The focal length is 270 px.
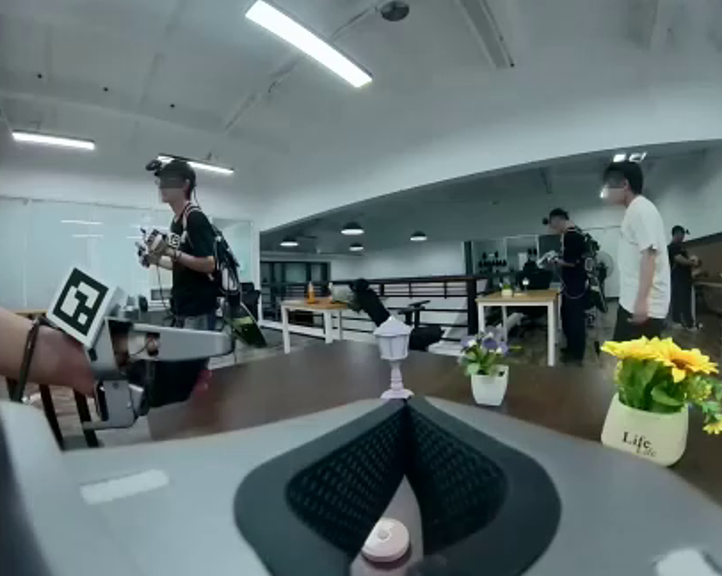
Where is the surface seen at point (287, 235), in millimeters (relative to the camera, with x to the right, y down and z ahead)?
(-1631, -1127, 5797)

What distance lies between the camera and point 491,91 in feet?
7.93

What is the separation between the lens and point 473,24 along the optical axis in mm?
1752

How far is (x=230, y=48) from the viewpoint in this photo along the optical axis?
225.6 cm

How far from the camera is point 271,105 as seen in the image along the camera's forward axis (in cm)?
341.1

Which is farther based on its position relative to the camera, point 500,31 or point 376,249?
point 376,249

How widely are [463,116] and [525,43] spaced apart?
1125 mm

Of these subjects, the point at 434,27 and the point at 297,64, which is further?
the point at 297,64

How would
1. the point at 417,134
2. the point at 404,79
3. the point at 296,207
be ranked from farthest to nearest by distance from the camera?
the point at 296,207, the point at 417,134, the point at 404,79

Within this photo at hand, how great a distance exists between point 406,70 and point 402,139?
92.2 centimetres

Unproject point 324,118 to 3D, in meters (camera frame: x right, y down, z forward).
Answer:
(-0.642, -2.614, 3.729)

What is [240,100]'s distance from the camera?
3.24m

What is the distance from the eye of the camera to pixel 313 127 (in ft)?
13.10

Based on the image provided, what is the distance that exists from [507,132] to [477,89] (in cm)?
70.1

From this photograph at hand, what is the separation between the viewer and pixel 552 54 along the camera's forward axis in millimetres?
1845

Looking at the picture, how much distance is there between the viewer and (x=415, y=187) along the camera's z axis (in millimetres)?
3339

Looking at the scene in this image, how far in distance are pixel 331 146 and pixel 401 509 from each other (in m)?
4.70
